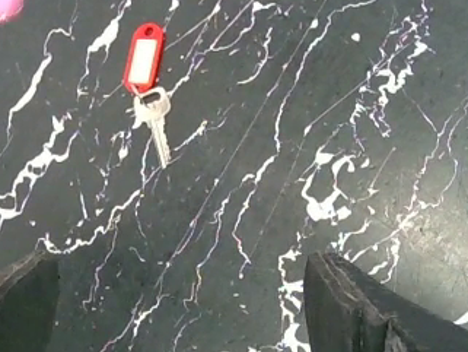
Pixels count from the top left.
Looking at the gripper, you'd find the red-headed key @ (146, 48) off to the left in this shot.
Horizontal centring requires the metal key @ (153, 104) to move toward the right.
Sliding the metal key @ (153, 104) over to the red-headed key @ (146, 48) would move it in the image in this vertical direction: up.
